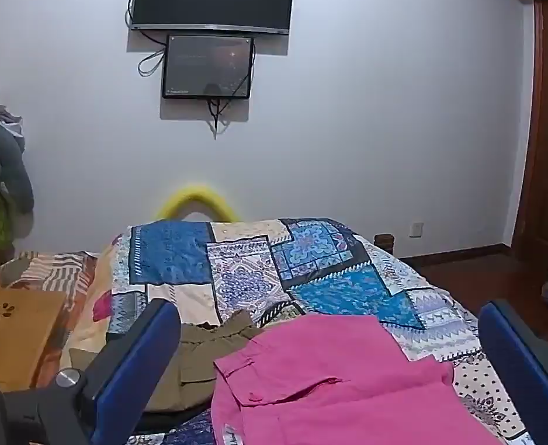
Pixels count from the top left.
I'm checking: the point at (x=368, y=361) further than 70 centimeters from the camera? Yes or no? No.
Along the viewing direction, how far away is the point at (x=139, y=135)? The depth is 158.3 centimeters.
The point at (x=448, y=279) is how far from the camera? Estimated at 200.2 centimeters.
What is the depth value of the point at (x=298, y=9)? Estimated at 154.1 centimeters.
